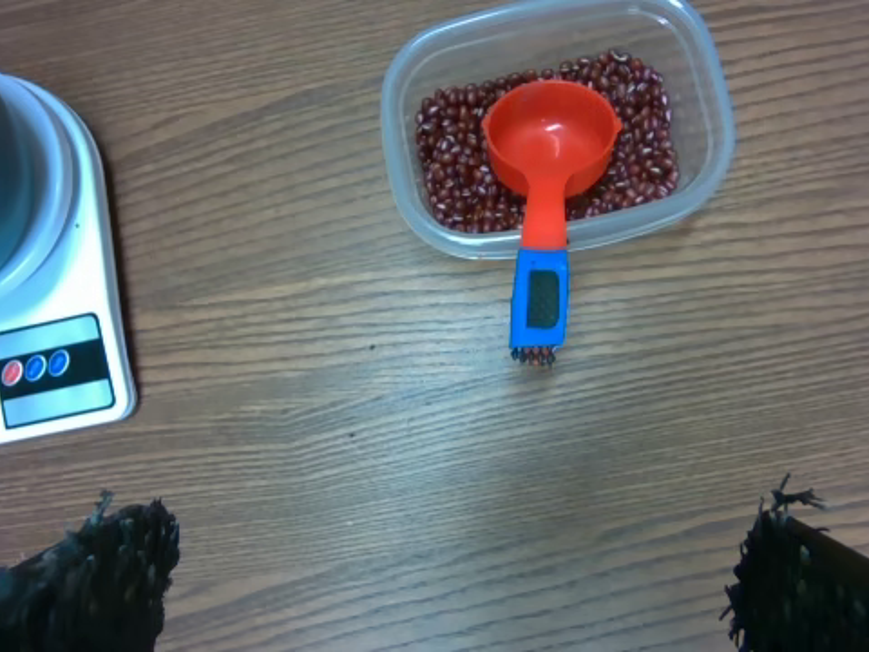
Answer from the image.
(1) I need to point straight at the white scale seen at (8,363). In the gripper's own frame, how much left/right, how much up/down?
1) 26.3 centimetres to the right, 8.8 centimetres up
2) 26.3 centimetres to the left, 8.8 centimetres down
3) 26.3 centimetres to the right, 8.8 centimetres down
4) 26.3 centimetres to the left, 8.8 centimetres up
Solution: 2
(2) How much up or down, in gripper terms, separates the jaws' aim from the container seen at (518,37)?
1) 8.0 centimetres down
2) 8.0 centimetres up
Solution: 2
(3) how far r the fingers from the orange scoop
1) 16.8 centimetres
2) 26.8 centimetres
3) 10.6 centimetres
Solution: 2
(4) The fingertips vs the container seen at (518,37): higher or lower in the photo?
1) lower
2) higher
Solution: 1
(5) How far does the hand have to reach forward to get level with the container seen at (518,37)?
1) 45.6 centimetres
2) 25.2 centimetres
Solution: 2
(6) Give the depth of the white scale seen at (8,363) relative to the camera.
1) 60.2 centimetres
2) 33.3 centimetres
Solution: 2
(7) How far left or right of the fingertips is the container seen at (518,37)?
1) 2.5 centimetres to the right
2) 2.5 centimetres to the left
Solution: 1
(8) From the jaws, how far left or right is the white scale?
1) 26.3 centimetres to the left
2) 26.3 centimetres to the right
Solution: 1
